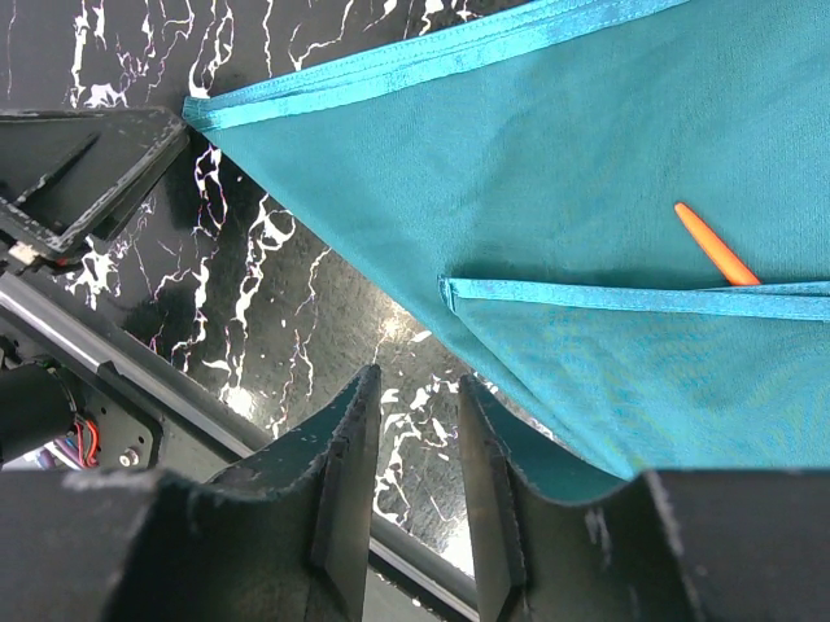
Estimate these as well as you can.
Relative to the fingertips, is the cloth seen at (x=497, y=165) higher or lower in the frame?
higher
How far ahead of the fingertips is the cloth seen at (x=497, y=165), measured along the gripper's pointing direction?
4.6 inches
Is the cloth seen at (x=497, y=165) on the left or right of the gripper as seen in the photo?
right
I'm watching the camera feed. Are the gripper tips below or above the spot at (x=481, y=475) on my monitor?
above
